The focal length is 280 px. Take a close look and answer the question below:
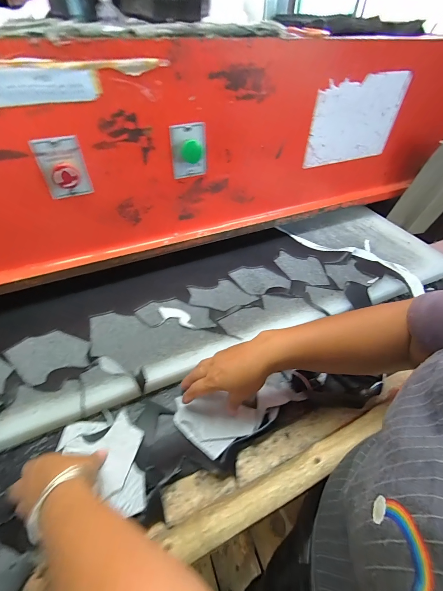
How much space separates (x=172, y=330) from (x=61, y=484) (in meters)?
0.28

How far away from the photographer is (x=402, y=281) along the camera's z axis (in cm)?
63.2

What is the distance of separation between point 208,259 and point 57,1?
18.30 inches

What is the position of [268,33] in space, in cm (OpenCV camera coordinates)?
(7.6, -42.4, 45.5)

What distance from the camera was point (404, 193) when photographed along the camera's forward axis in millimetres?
796

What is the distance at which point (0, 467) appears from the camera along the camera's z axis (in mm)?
398

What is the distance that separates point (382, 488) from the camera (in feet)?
0.63

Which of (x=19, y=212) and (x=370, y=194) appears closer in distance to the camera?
(x=19, y=212)

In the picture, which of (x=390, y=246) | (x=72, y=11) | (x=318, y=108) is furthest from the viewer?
(x=390, y=246)

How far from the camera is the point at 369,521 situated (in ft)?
0.61

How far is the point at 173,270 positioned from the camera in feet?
2.11

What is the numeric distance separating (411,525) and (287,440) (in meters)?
0.27

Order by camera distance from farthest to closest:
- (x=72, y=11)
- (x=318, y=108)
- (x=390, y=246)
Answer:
1. (x=390, y=246)
2. (x=318, y=108)
3. (x=72, y=11)

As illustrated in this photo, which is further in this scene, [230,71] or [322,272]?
[322,272]

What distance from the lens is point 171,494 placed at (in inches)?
14.57

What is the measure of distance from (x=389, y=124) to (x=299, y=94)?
0.28 meters

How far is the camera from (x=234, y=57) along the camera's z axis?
1.487 ft

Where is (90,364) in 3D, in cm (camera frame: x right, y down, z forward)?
(-22.0, 11.6, 47.2)

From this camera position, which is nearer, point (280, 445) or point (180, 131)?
point (280, 445)

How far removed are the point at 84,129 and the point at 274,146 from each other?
0.37m

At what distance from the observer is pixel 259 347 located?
1.274 feet

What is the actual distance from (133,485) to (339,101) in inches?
30.29

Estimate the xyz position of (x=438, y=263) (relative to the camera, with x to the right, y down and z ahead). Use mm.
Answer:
(518, -76, 673)
